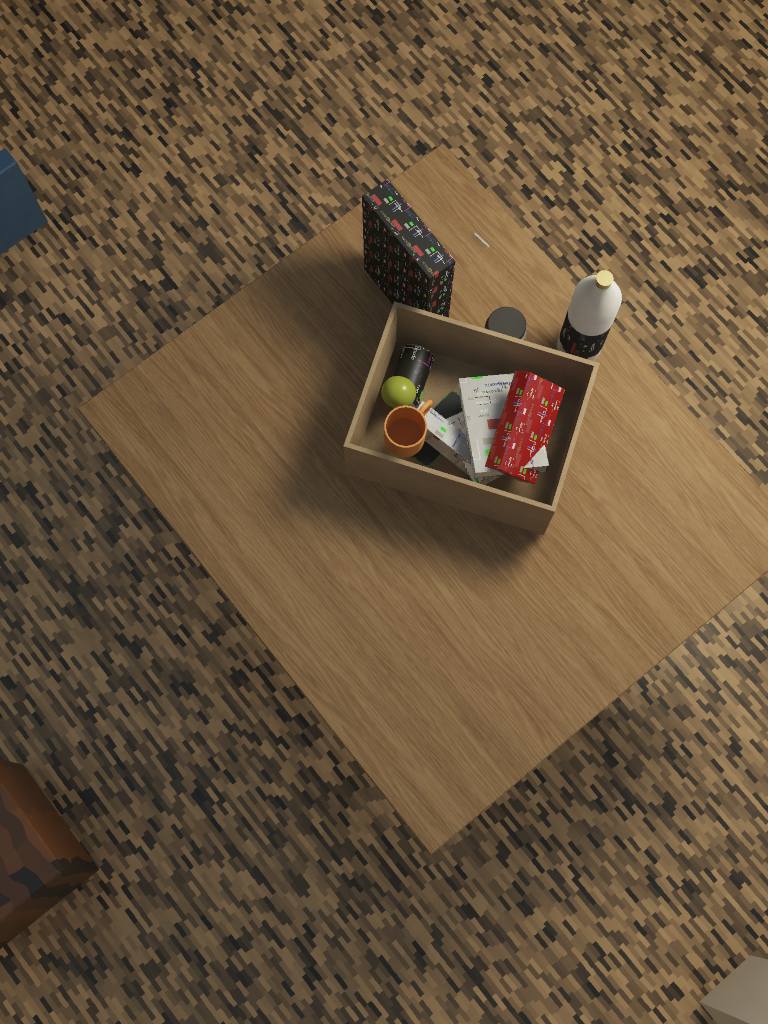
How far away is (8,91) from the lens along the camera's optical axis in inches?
144.27

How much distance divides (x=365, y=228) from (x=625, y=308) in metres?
1.254

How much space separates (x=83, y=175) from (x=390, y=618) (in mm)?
1833

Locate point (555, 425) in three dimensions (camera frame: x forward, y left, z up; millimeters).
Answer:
(2533, -337, 170)

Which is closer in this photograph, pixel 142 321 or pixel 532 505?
pixel 532 505

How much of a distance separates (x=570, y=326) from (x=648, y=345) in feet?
3.586

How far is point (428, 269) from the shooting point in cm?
229.7

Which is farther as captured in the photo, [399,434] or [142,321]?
[142,321]

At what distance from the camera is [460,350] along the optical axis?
251.9cm

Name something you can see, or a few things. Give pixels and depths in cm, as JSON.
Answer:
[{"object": "bottle", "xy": [590, 316], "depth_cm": 234.4}]

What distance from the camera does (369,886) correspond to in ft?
10.154

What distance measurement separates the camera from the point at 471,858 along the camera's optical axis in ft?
10.210

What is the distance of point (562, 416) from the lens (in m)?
2.538

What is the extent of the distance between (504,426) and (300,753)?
1.186 meters

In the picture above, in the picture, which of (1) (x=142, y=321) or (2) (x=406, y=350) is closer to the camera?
(2) (x=406, y=350)

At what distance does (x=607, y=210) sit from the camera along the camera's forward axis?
11.703ft

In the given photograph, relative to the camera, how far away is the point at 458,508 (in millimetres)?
2492

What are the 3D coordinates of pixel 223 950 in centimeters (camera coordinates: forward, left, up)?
(305.7, 38.0, -103.8)
